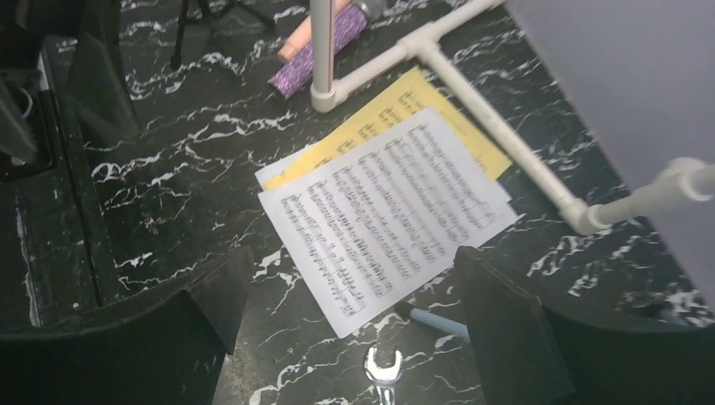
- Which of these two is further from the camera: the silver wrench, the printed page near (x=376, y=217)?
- The printed page.
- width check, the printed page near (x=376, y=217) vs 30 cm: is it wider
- No.
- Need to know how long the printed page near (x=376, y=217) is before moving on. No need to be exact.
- 29 cm.
